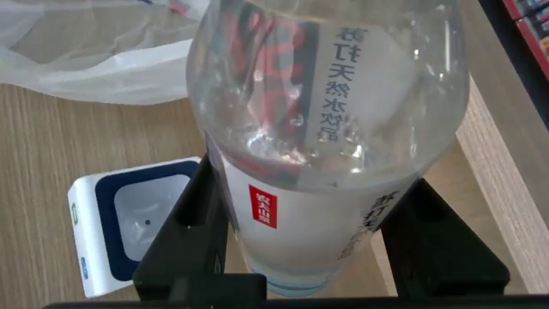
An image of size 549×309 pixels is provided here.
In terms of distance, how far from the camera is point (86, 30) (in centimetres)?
31.4

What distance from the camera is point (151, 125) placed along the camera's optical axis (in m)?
0.327

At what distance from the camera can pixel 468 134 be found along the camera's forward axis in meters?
0.206

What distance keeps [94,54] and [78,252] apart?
20.8 centimetres

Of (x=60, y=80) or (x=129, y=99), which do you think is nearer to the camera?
(x=60, y=80)

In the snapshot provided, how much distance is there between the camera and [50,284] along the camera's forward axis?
0.766 ft

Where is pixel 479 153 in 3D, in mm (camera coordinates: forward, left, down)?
(203, -150, -1)

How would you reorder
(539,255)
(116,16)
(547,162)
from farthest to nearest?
(116,16), (547,162), (539,255)

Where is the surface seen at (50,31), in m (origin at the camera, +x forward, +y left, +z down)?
(0.291, 0.232, -0.128)

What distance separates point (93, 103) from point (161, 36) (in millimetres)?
127

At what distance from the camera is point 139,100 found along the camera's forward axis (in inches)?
11.74

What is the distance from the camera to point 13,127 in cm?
25.4

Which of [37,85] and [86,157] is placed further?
[86,157]

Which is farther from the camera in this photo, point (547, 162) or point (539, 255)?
point (547, 162)

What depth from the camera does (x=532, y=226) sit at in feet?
0.617

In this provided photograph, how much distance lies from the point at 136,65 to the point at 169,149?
4.32 inches

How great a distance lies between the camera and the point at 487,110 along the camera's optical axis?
19.6 cm

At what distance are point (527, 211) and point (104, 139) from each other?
0.369 meters

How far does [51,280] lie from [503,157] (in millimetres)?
364

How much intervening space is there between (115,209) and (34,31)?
21.3cm

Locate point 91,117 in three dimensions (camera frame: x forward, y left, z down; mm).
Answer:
(293, 190, -39)

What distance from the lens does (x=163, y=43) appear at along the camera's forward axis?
359mm

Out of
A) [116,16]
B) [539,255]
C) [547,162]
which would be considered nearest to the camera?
[539,255]
